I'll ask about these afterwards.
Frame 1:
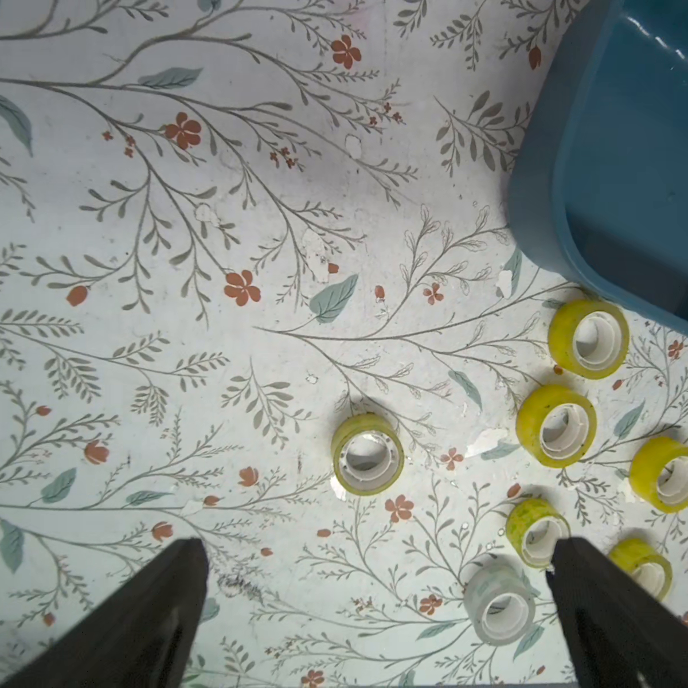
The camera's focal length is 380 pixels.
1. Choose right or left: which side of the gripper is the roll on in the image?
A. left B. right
B. right
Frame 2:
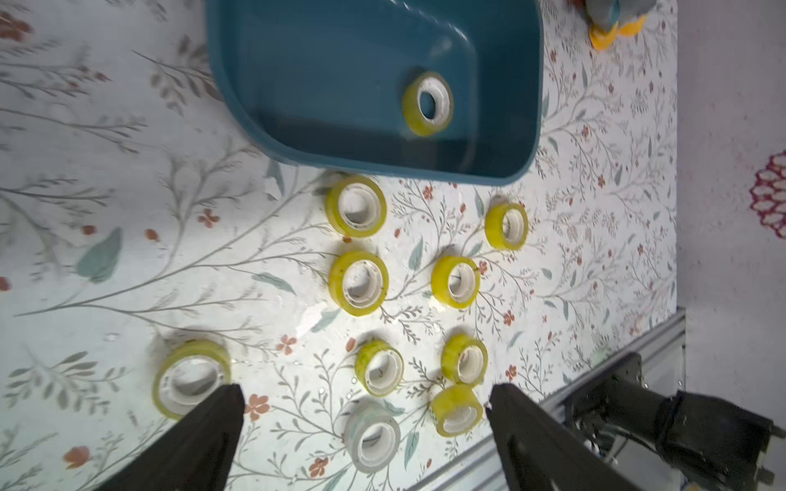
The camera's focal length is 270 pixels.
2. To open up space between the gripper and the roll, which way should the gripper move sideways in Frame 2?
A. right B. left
A. right
